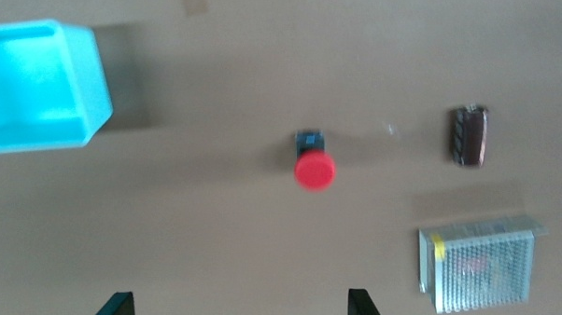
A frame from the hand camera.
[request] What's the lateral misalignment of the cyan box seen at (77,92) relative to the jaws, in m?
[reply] 0.158m to the left
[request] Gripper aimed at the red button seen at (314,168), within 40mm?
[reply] no
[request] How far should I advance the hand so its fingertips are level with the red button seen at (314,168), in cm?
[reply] 17.4cm
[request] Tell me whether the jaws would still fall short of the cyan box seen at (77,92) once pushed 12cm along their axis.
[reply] yes
